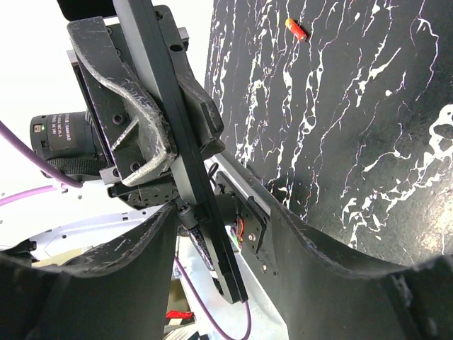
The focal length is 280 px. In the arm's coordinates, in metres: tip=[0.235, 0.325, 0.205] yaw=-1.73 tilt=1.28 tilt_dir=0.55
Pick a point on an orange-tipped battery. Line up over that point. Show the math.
Orange-tipped battery: at (290, 24)
Going straight down, the gripper lands at: (436, 189)
Gap right in the image ≈ -0.168 m
Gap up in the image ≈ 0.202 m
Image right, in the arm's axes = (cos(yaw), sin(yaw)) = (cos(-1.73), sin(-1.73)) = (-0.159, -0.987)
Image up, in the arm's axes = (-sin(yaw), cos(yaw)) = (0.987, -0.159)
Move = gap right × image right + gap up × image up = -0.168 × (-0.159, -0.987) + 0.202 × (0.987, -0.159) = (0.226, 0.134) m
New position = tip + move = (0.235, 0.325) + (0.226, 0.134) = (0.461, 0.459) m
Length of the move = √(0.226² + 0.134²) = 0.263 m
Lined up before moving (within 0.02 m)? 0.263 ≥ 0.02, so no
